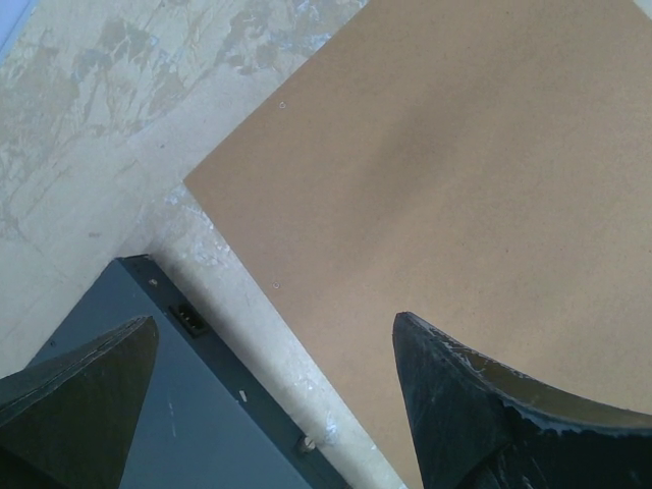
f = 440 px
Prompt: please estimate depth for point (169,159)
Use inches.
Response: 14.1 inches.

Prompt: Let me know the depth of point (169,142). Use inches.
Response: 14.0 inches.

Prompt: Answer this for the image: point (642,141) closer to the camera than point (418,339)?
Response: Nope.

Prompt: How far from the camera would you say point (301,329) is, in inches?
Response: 13.2 inches.

